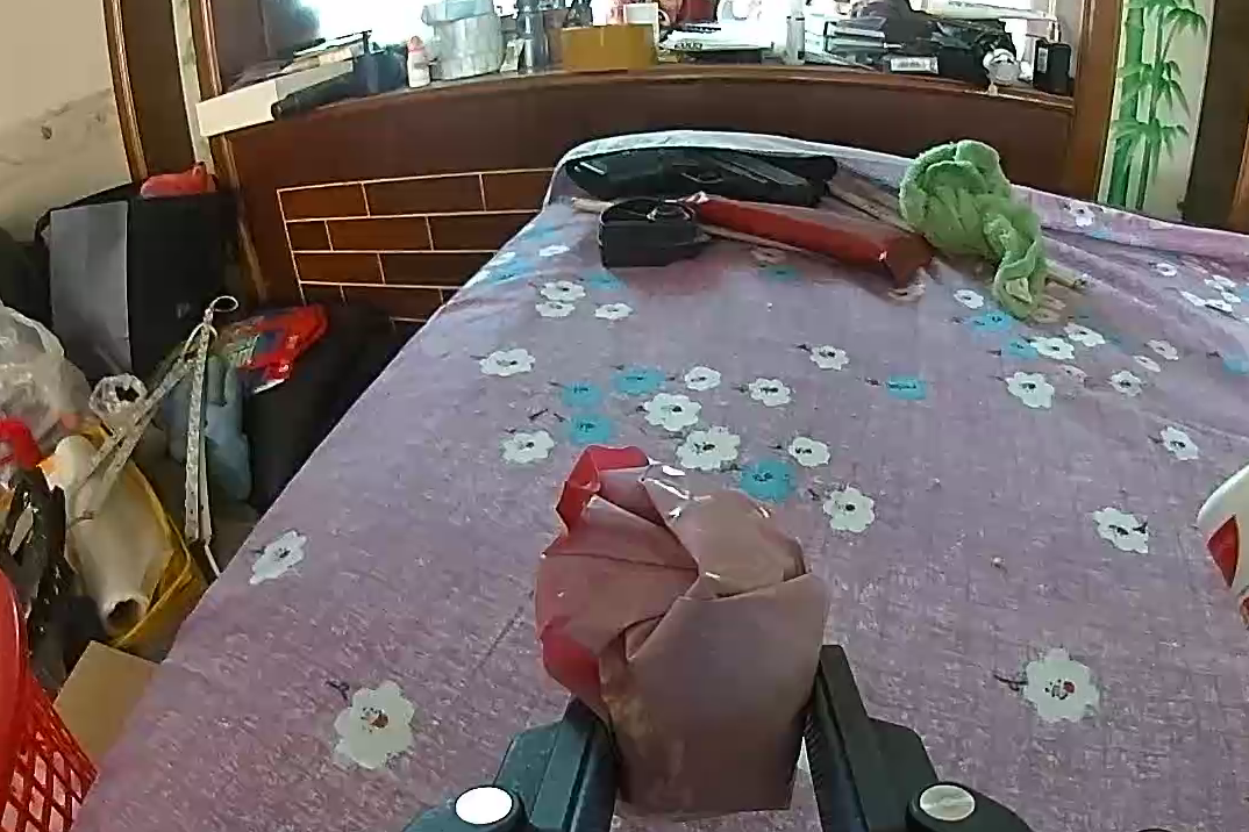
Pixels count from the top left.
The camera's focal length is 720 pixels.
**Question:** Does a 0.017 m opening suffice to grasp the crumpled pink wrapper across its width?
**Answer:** no

